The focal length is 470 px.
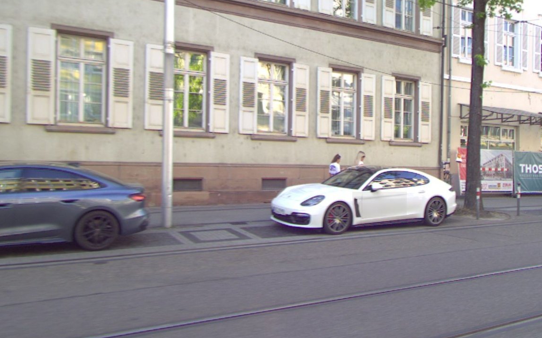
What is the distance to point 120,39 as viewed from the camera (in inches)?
514

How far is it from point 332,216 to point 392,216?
1.62m

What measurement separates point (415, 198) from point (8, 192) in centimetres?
846

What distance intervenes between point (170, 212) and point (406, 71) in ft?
35.6

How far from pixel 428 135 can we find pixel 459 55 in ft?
12.0

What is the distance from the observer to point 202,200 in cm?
1421

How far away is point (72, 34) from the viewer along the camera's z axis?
1295 centimetres

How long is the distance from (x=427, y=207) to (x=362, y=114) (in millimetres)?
6152

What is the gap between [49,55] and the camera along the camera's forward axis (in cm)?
1228

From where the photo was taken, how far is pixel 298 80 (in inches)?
618

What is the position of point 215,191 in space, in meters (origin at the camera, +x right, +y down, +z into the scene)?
(-1.67, 0.65, 14.34)

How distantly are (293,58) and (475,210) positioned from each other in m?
7.41

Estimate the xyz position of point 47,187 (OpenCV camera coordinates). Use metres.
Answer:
(-3.64, 0.29, 7.88)

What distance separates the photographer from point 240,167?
48.4 ft

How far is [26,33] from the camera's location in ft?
39.5

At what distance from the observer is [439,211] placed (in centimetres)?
1157

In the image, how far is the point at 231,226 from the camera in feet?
33.7

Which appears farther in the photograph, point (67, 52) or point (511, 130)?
point (511, 130)

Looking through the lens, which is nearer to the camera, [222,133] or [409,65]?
[222,133]

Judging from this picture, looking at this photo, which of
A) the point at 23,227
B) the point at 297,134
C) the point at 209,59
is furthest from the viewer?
the point at 297,134

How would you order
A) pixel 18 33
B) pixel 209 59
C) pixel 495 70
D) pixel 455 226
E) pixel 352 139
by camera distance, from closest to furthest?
pixel 455 226 → pixel 18 33 → pixel 209 59 → pixel 352 139 → pixel 495 70

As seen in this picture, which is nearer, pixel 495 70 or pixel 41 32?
pixel 41 32

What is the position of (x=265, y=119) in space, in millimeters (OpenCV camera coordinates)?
(-176, -1595, 15616)
